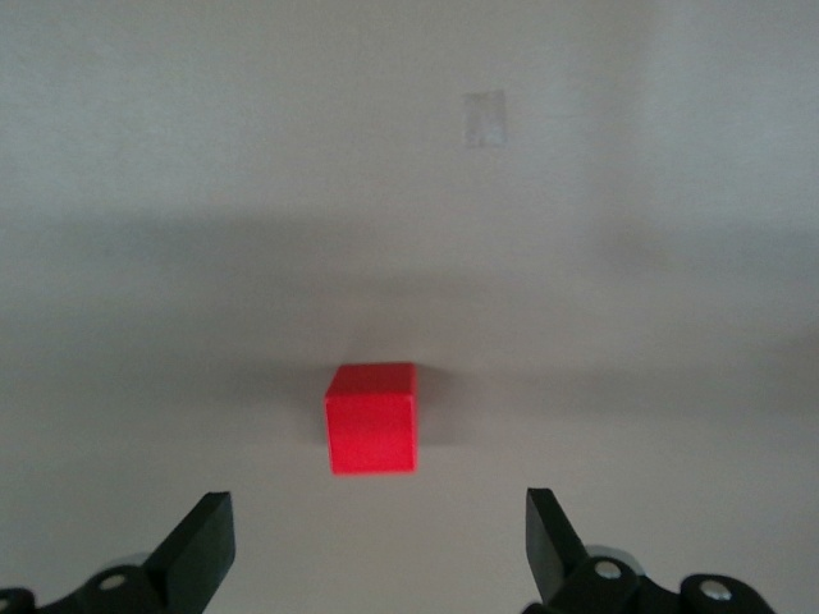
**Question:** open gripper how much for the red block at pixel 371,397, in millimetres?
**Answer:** 49 mm

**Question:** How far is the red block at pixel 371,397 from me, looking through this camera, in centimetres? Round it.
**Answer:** 27 cm

